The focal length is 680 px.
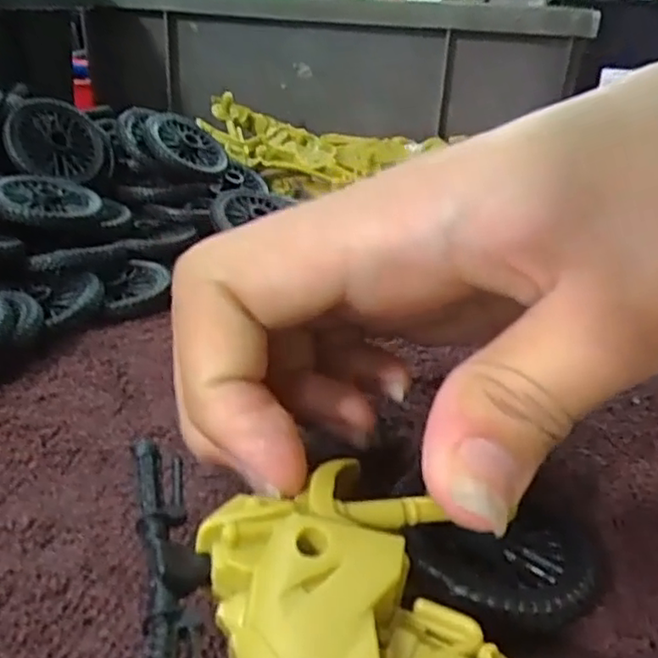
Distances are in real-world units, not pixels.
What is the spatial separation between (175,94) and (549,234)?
424 mm

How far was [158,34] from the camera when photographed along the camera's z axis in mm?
459

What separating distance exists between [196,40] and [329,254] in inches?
15.72

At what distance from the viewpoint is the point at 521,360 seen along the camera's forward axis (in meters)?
0.116

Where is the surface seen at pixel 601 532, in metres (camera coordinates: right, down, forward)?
(0.055, 0.041, 0.137)

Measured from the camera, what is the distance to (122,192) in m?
0.285

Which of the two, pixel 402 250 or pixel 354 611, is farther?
pixel 402 250

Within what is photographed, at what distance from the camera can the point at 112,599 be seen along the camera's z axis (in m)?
0.118

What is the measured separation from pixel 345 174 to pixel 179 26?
179mm

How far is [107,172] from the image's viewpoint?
11.37 inches

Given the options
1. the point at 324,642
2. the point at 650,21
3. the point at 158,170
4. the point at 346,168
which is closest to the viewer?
the point at 324,642

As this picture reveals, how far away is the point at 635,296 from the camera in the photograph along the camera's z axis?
0.103 meters

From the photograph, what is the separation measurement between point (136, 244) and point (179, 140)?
0.217 feet

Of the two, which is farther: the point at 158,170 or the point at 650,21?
the point at 650,21

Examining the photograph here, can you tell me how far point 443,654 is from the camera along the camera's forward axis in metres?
0.092

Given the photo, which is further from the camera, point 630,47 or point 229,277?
point 630,47

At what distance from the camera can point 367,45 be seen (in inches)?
16.80

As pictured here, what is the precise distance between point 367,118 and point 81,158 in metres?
0.243

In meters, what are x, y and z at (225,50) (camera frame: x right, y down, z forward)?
(-0.069, -0.187, 0.454)

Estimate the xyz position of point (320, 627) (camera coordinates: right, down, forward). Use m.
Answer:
(-0.001, 0.040, 0.089)

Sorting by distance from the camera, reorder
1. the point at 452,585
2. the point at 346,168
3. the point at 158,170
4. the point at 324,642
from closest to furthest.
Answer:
the point at 324,642, the point at 452,585, the point at 158,170, the point at 346,168

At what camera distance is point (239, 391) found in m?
0.119

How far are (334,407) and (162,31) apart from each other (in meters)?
0.395
